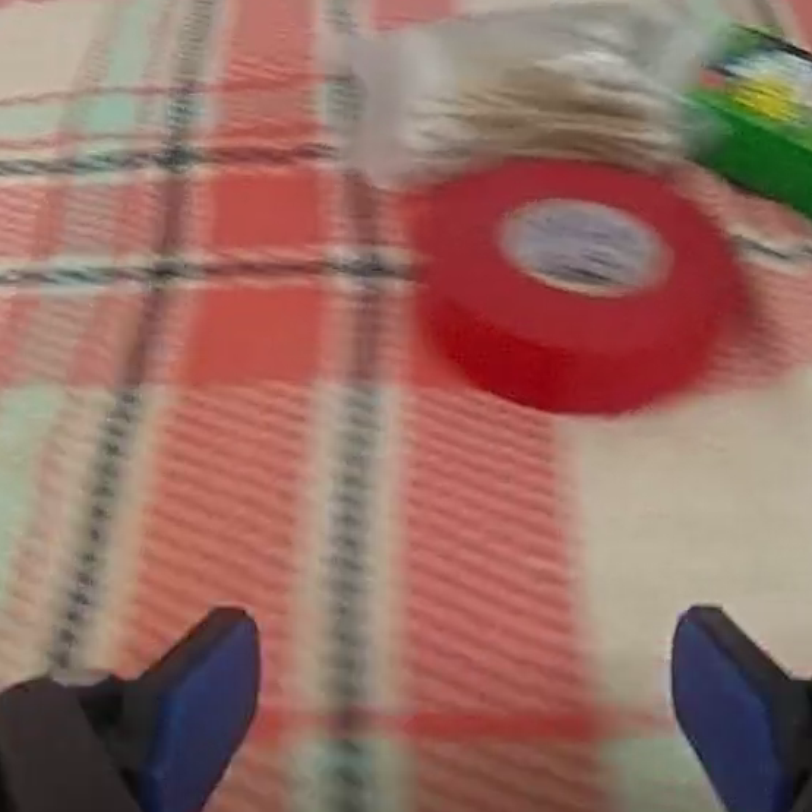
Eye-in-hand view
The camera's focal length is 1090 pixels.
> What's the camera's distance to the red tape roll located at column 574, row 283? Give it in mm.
The depth is 236 millimetres.
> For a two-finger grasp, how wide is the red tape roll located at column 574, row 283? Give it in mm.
Close to 70 millimetres.
